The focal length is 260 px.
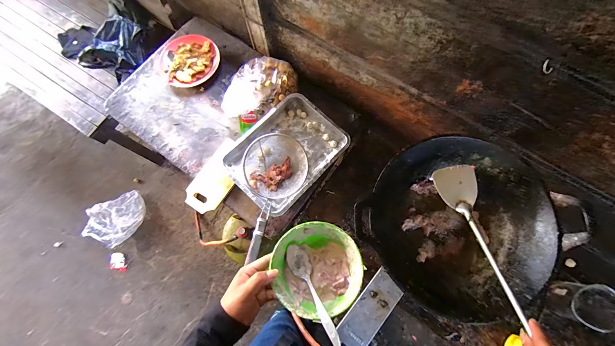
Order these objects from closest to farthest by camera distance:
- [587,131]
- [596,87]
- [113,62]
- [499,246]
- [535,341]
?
1. [535,341]
2. [596,87]
3. [587,131]
4. [499,246]
5. [113,62]

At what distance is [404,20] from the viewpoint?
55.8 centimetres

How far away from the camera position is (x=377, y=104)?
89.2 centimetres

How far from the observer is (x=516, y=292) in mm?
545

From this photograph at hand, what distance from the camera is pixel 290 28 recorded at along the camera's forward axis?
804 millimetres

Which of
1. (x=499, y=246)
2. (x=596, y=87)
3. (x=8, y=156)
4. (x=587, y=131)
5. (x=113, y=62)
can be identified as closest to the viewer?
(x=596, y=87)

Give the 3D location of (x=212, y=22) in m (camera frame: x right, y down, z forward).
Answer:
(-0.394, -0.626, 1.092)

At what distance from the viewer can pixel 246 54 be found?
3.151 feet

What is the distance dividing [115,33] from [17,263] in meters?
1.21

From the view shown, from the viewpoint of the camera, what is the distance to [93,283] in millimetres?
1290

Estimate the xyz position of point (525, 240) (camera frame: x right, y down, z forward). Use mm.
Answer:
(484, 150, 584)

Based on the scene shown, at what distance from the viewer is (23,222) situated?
4.394 ft

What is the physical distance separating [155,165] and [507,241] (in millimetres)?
1591

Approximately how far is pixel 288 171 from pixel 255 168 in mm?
105

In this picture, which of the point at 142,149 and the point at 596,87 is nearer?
the point at 596,87

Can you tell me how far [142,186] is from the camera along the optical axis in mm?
1438

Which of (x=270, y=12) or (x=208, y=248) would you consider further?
(x=208, y=248)

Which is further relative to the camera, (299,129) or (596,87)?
(299,129)

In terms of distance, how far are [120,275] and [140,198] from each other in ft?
1.27

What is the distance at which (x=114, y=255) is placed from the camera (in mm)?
1306

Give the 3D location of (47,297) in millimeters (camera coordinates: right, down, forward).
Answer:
(-1251, 597, 1263)

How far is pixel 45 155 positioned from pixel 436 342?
7.422ft

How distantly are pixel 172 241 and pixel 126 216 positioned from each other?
25.4 centimetres
